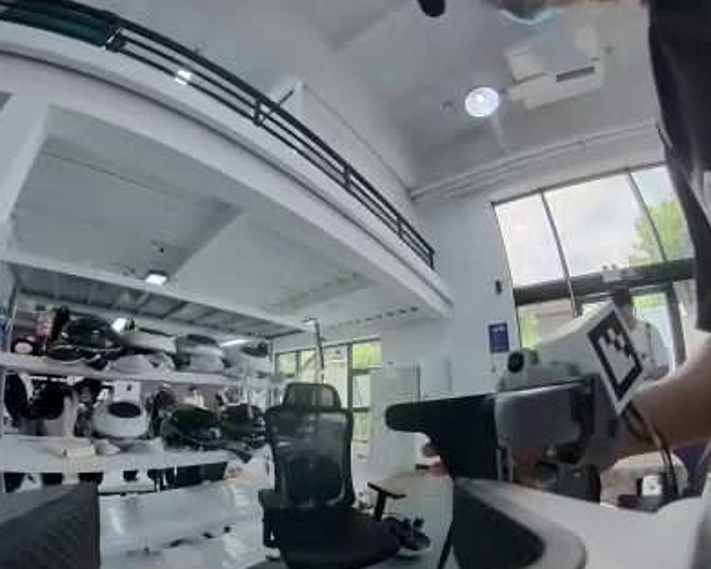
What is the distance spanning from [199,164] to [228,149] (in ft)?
0.803

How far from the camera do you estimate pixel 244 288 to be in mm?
3804

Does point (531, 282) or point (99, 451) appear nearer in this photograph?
point (99, 451)

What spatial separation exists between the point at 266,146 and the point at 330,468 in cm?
208.7

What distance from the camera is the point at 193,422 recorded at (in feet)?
4.027

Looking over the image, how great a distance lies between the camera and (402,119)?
4.919 meters

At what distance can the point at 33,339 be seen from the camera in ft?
2.102

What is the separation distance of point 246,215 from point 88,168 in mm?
1266

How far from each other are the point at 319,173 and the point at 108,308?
1862mm

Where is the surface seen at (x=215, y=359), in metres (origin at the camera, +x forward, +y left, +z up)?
(1.348, 0.769, -0.397)

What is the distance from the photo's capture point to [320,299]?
4.038m

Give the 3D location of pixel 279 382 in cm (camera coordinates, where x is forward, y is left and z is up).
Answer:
(158.8, 46.4, -60.7)

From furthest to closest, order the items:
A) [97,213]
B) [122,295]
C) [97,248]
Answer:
[97,248]
[97,213]
[122,295]

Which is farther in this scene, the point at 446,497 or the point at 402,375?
the point at 402,375

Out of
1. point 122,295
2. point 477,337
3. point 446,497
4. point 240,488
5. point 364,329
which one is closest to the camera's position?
point 122,295

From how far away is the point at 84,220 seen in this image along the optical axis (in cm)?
182.8

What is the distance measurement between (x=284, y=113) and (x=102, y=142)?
1.802m

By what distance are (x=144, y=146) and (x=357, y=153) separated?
3.442 m

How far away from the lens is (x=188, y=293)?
1267 millimetres

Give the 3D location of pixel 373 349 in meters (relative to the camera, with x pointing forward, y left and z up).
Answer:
(5.681, -0.405, -1.336)

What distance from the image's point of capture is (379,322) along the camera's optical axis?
550.1cm

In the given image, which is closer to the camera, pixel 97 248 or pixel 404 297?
pixel 97 248

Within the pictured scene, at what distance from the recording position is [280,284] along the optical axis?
3826 millimetres
